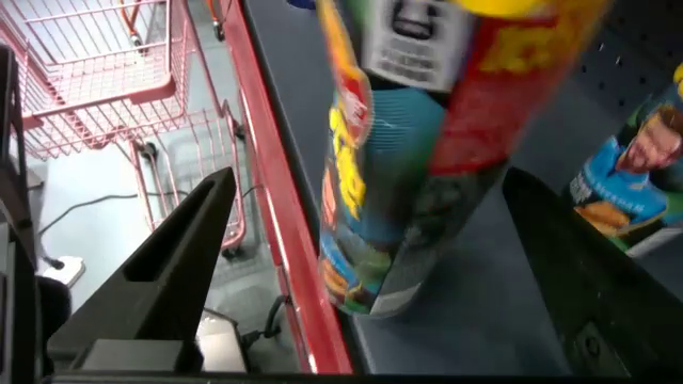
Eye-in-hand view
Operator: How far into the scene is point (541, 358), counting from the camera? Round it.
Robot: 20cm
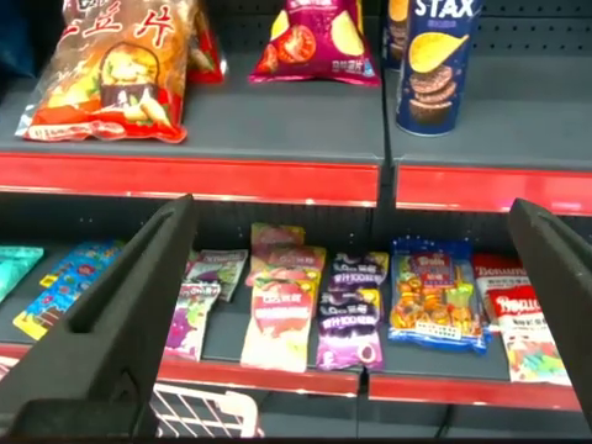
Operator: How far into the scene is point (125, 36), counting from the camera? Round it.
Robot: 44cm
